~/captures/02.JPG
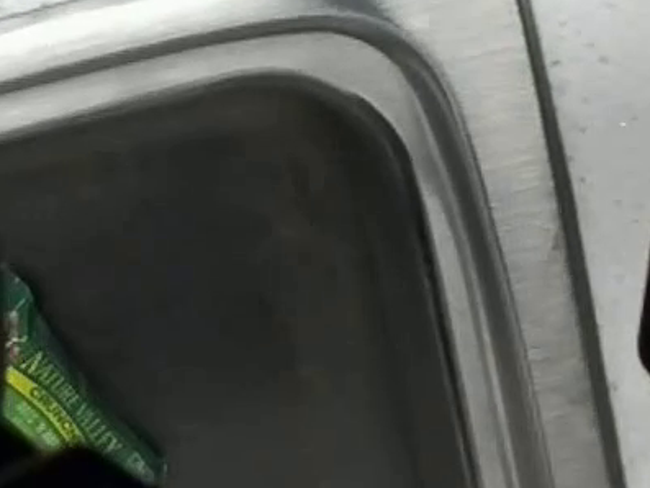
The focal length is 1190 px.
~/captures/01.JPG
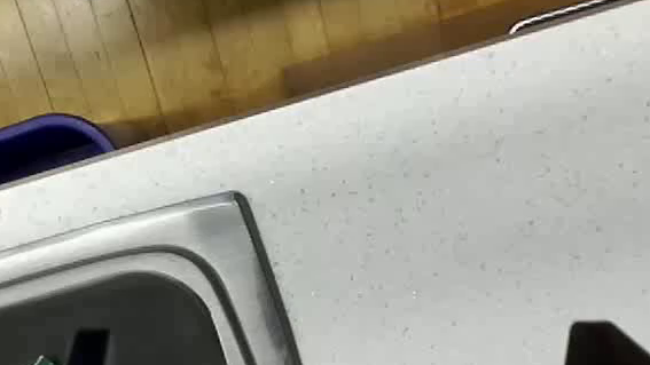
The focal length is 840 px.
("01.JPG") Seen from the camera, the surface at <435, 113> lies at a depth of 547 mm.
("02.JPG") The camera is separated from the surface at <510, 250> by 434 mm.
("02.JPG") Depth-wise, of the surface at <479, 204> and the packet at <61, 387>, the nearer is the surface at <479, 204>.
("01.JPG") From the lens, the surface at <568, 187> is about 564 mm away.
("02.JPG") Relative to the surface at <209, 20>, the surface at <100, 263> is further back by 153 mm.
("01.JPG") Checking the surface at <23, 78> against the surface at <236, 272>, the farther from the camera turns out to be the surface at <23, 78>.
